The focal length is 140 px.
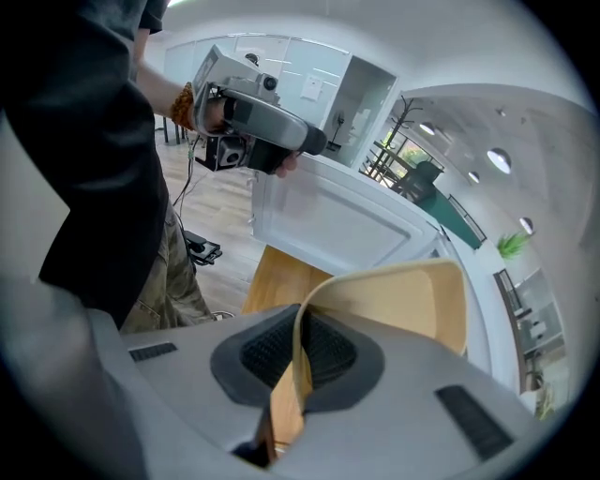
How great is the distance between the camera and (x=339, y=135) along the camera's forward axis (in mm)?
3165

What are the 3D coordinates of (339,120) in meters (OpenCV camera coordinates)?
(0.974, -2.930, 2.902)

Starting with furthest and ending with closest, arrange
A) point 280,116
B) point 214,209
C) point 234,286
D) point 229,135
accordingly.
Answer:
point 214,209 > point 234,286 > point 229,135 > point 280,116

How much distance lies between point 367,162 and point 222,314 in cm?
343.0

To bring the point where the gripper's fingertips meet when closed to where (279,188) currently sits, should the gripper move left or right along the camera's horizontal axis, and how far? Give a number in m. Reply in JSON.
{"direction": "left", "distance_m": 0.032}

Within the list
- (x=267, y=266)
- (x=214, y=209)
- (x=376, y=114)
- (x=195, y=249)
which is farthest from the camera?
(x=376, y=114)

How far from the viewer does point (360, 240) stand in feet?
0.886

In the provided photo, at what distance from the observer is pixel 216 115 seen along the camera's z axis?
0.390 ft

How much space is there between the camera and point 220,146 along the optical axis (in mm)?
144

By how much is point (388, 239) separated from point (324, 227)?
126 mm

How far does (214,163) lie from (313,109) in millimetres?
2940

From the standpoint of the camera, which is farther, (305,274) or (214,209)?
(214,209)

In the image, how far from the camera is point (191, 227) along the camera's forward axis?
1.126m

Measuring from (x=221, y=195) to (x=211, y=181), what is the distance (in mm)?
355

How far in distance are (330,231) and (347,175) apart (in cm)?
11.9

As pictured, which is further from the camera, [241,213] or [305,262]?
[241,213]

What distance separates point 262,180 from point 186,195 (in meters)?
1.701

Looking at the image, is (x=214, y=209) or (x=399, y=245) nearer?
(x=399, y=245)

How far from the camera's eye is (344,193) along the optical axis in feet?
0.681

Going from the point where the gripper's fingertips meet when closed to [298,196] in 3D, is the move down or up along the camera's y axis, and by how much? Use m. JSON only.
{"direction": "up", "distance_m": 0.125}

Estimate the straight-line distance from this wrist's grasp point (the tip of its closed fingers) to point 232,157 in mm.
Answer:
186

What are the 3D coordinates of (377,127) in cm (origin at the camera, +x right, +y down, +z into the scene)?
(141.5, -201.9, 204.8)

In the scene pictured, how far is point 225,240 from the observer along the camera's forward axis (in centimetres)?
116.1

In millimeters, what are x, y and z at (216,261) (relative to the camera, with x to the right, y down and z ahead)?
(-685, 199, 1026)

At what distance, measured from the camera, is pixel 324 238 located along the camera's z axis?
0.297 m

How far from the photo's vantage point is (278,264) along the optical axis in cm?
34.9

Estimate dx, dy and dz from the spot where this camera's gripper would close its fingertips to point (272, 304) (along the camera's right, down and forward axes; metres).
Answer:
(-0.055, 0.093, 0.176)
